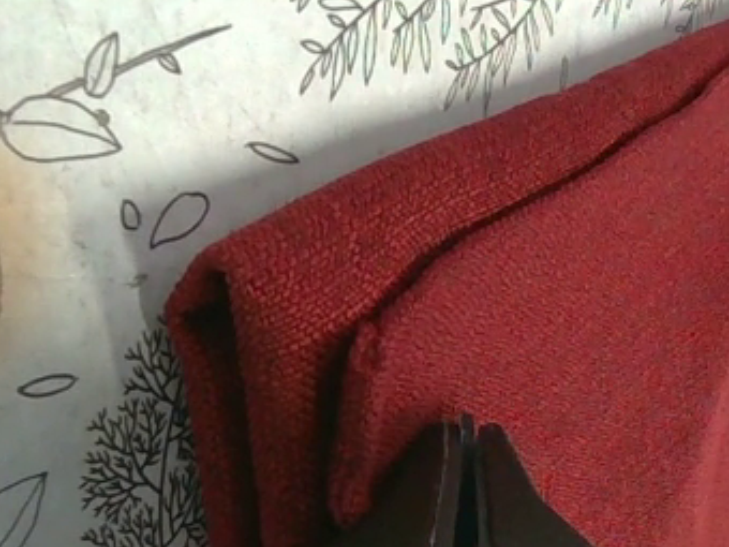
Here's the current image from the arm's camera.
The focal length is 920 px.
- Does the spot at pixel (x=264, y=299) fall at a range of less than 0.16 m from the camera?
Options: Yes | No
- Yes
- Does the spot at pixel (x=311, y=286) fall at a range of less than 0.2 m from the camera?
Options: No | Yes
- Yes
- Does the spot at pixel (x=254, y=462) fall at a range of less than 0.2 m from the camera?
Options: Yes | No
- Yes
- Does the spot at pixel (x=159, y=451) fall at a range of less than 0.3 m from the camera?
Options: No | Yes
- Yes
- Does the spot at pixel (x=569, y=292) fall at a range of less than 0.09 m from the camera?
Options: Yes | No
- No
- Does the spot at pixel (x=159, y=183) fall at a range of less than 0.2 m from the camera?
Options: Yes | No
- Yes
